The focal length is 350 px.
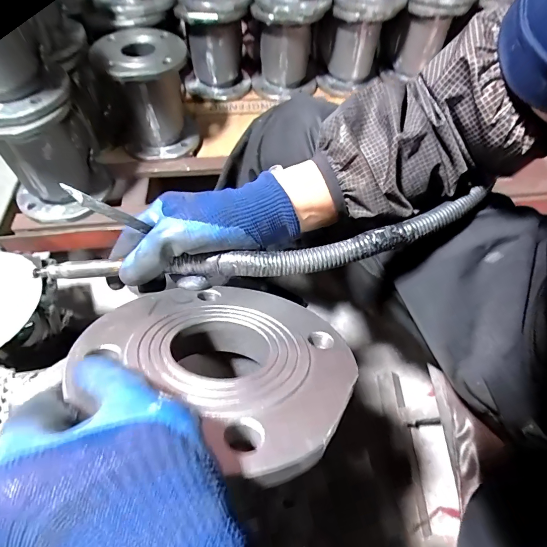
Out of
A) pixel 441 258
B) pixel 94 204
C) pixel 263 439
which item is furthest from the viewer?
pixel 441 258

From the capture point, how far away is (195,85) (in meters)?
0.967

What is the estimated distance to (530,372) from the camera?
0.275 metres

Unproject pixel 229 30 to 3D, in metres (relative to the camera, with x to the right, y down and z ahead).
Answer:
(-0.108, -0.601, 0.867)

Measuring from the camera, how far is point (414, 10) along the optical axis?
2.744 feet

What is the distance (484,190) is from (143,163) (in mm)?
690

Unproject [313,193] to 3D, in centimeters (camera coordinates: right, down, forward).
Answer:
(3.3, -6.7, 29.2)

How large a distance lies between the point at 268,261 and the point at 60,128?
523 mm

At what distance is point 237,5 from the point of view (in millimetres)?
767

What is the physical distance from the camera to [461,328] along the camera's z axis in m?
0.339

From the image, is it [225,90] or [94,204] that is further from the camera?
[225,90]

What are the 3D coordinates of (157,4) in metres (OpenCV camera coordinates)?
(-0.232, -0.540, 0.702)

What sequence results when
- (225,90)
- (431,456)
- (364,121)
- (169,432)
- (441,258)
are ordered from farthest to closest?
(225,90) → (431,456) → (441,258) → (364,121) → (169,432)

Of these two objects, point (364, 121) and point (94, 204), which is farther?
point (364, 121)

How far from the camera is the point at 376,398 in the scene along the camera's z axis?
605 millimetres

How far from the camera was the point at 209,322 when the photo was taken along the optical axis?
0.261 metres

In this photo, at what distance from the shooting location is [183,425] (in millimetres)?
135

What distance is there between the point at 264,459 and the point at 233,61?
1.133 m

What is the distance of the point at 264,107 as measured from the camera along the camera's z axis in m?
0.947

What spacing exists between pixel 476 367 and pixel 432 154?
0.676 feet

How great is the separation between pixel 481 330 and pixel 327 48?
91.0cm

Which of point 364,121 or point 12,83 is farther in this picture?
point 12,83

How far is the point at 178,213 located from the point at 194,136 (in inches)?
25.35
